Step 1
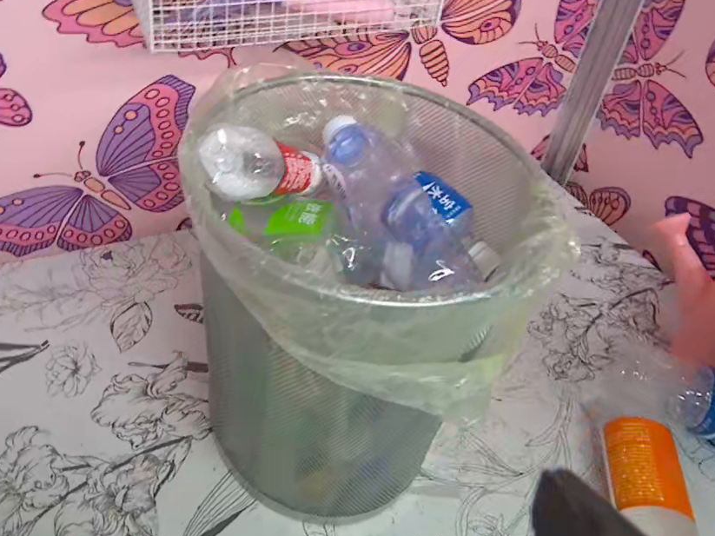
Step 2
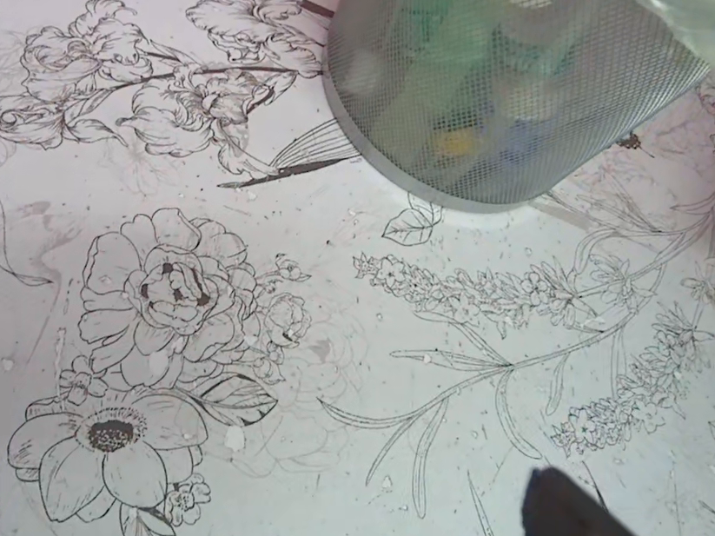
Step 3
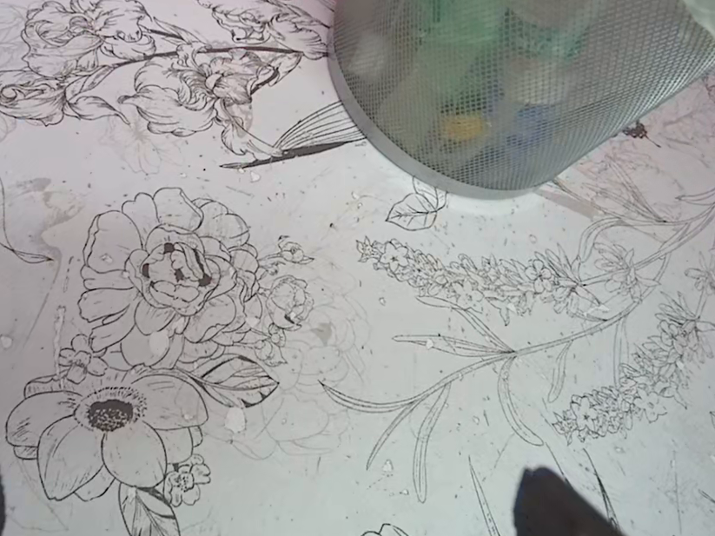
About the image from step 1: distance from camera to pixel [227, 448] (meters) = 0.531
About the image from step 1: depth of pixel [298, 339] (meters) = 0.366
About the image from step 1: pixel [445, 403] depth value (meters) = 0.391
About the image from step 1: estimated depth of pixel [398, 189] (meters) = 0.454
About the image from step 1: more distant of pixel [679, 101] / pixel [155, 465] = pixel [679, 101]
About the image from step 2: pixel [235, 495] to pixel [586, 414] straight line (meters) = 0.232
